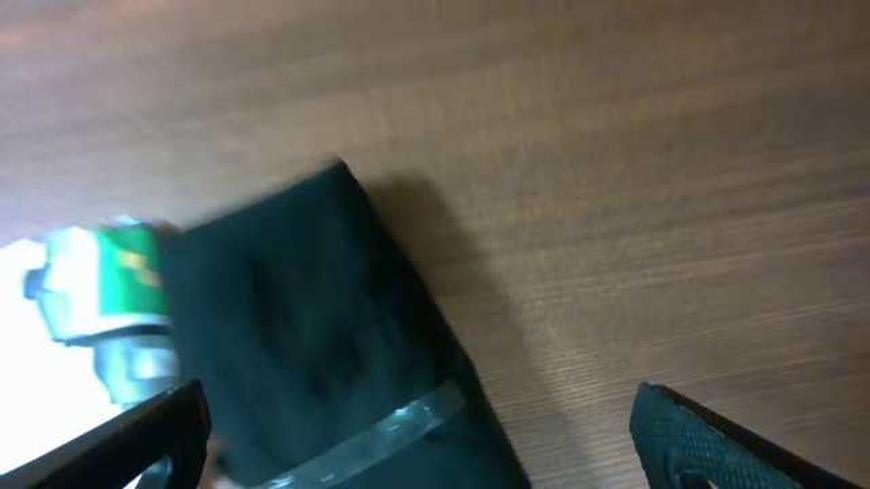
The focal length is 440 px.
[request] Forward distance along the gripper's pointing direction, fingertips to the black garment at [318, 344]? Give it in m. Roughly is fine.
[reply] 0.07
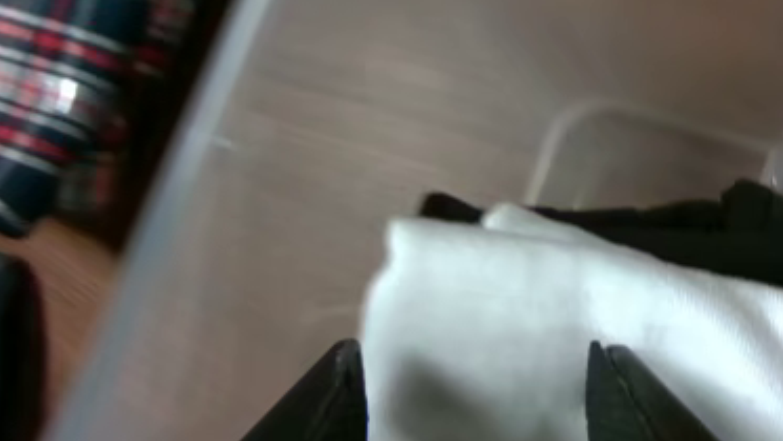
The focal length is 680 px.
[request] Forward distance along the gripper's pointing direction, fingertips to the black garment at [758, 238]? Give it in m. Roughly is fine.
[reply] 0.05
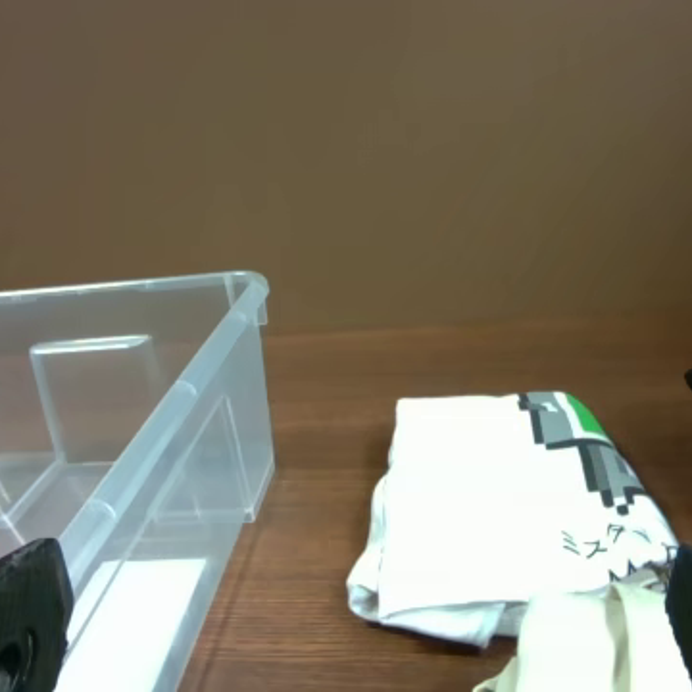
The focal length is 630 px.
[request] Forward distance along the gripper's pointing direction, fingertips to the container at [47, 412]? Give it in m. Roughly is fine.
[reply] 0.32
